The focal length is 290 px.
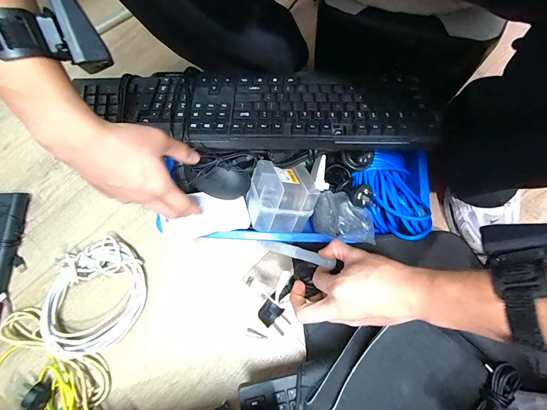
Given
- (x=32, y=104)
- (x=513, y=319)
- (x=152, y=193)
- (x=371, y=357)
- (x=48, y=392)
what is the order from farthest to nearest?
(x=48, y=392)
(x=371, y=357)
(x=152, y=193)
(x=32, y=104)
(x=513, y=319)

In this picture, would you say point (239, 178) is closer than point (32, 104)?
No

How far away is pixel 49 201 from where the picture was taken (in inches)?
22.97

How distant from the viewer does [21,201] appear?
0.57m

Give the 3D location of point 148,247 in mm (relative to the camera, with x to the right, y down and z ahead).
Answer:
(-231, 78, 544)

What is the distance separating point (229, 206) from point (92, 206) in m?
0.28

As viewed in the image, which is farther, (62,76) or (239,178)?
(239,178)

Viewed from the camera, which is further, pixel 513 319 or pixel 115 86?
pixel 115 86

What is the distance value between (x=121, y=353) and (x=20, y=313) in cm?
20.5

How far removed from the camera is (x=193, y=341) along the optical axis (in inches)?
19.67

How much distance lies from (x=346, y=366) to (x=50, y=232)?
0.57 meters

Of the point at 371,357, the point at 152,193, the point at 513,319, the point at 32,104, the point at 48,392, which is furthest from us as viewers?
the point at 48,392

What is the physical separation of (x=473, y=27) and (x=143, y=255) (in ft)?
2.10

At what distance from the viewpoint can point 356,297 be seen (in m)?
0.31

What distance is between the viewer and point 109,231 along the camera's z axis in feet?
1.83

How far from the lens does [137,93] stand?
48.9 cm

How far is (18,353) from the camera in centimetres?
50.4

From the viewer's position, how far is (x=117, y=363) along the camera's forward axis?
1.591 ft

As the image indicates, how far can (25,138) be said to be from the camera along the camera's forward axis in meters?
0.62

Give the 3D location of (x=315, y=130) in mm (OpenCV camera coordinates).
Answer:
(57, -102, 401)

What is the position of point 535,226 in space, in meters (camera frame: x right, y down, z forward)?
(0.231, 0.019, 0.259)

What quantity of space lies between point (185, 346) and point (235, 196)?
0.27 meters

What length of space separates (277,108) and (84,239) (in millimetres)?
439
